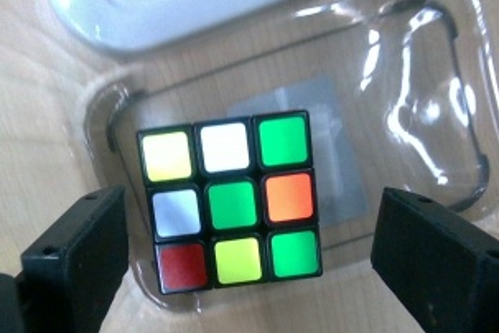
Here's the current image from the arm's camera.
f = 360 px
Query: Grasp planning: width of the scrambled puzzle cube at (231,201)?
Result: Around 5.2 cm, I'd say.
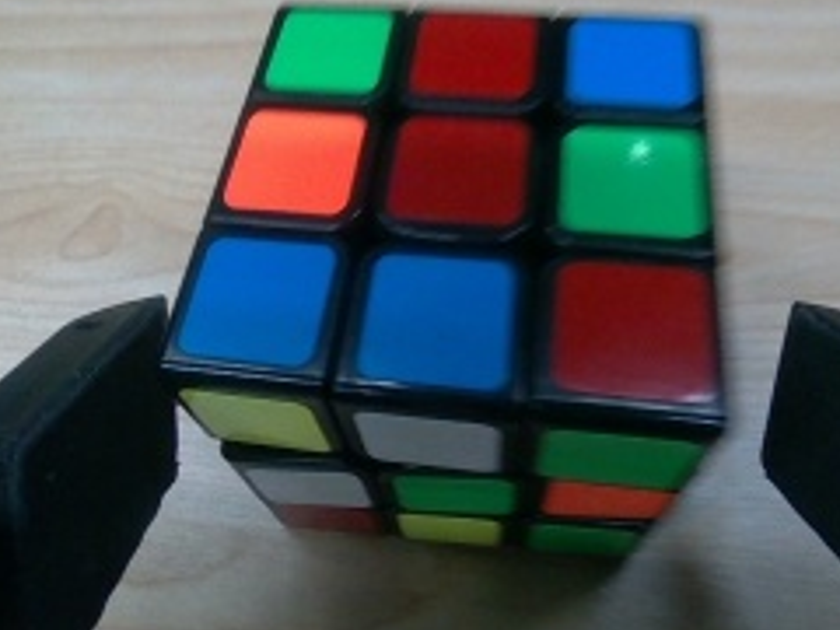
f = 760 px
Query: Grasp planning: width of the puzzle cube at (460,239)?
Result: Around 5.1 cm, I'd say.
